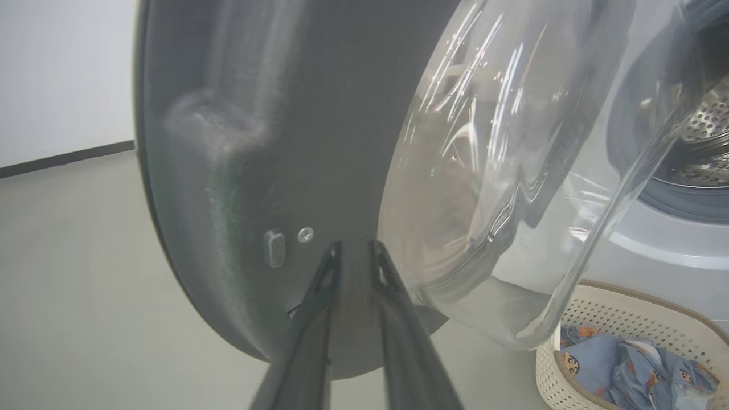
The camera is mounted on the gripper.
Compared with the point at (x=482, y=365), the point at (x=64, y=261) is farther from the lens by seven inches.
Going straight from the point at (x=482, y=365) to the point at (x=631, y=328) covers eleven inches.
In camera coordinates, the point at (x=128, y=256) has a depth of twenty-eight inches.
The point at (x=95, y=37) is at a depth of thirty-six inches.
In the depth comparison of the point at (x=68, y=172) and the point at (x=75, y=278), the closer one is the point at (x=75, y=278).
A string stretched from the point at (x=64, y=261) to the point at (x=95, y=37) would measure thirty inches.
